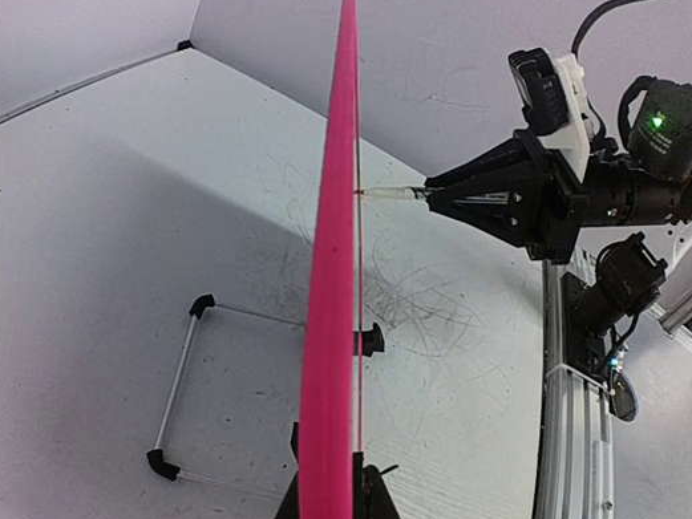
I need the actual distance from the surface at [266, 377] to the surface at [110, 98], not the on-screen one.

Approximately 435 millimetres

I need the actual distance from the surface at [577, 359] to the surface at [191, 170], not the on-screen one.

Approximately 526 millimetres

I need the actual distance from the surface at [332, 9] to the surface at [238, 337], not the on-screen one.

Approximately 532 millimetres

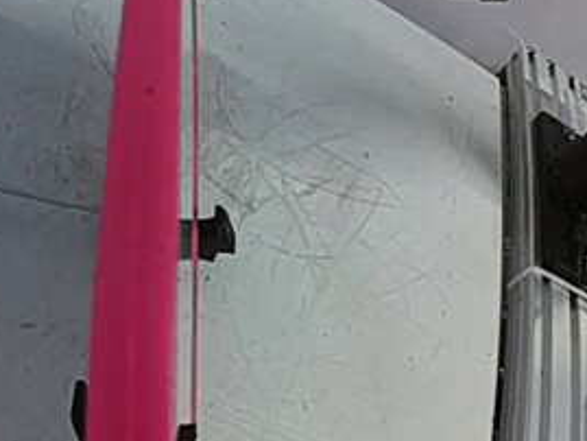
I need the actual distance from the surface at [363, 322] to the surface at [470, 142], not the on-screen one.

Approximately 244 millimetres

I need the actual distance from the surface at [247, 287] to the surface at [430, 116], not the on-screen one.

Approximately 276 millimetres

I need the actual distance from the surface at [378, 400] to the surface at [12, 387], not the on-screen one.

Approximately 206 millimetres

